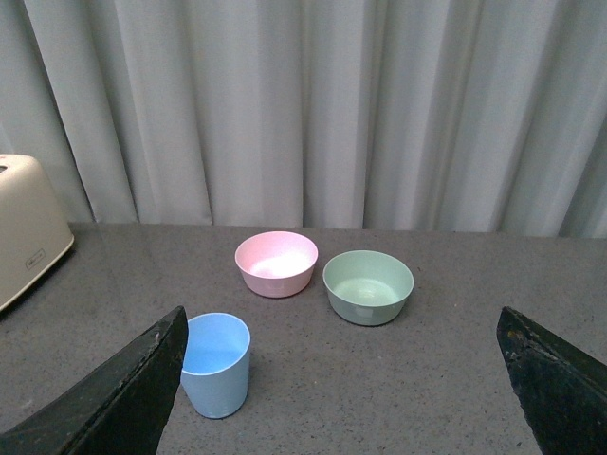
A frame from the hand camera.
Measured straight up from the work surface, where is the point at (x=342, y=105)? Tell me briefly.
Its height is 0.221m.
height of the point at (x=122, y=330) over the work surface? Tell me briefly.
It's 0.000m up.
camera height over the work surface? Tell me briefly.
It's 0.351m up.
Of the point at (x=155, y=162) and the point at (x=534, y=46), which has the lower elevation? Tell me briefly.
The point at (x=155, y=162) is lower.
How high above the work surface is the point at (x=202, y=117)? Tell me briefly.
Its height is 0.198m.
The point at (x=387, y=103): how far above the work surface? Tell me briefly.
It's 0.218m up.
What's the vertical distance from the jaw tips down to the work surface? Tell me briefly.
I'd estimate 0.281m.
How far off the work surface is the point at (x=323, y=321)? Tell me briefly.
It's 0.000m up.
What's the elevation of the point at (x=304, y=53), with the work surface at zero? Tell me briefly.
Its height is 0.295m.
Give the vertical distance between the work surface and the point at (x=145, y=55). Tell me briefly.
It's 0.297m up.
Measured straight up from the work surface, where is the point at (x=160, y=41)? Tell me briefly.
It's 0.315m up.
